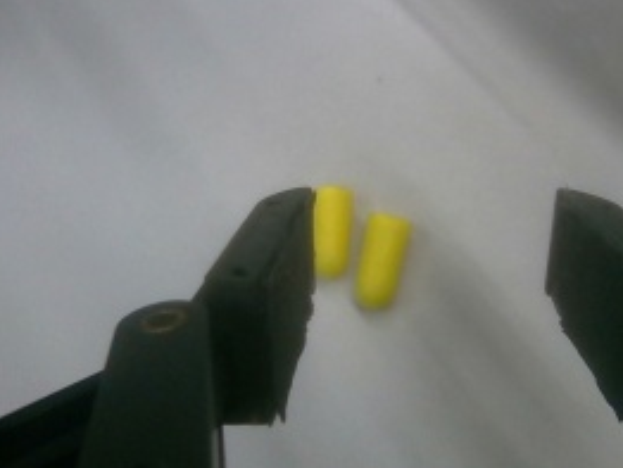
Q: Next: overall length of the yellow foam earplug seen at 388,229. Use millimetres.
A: That's around 26 mm.
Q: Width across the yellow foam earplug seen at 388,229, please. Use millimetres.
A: Around 11 mm, I'd say.
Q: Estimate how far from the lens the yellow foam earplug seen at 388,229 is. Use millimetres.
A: 144 mm.
